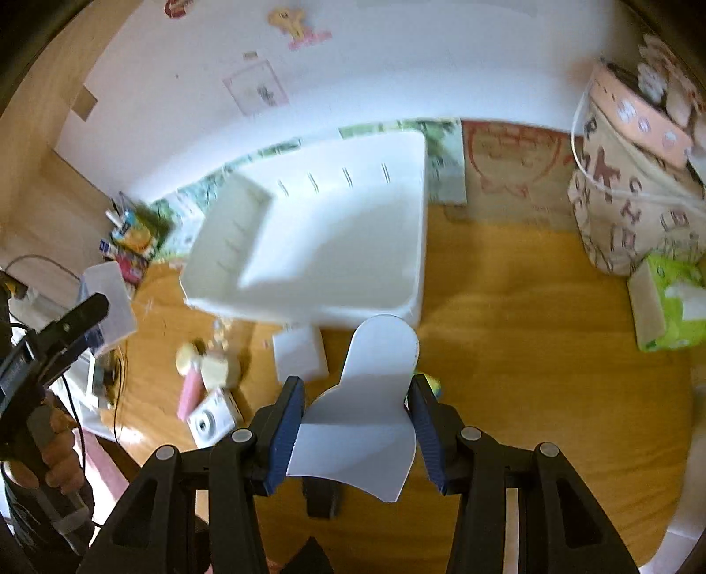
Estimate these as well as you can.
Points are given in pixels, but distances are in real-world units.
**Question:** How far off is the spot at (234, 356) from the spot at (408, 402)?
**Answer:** My estimate is 11.3 inches.

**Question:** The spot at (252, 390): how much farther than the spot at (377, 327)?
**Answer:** Around 7.8 inches deeper.

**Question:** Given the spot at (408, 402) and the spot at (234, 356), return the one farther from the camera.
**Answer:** The spot at (234, 356) is the more distant one.

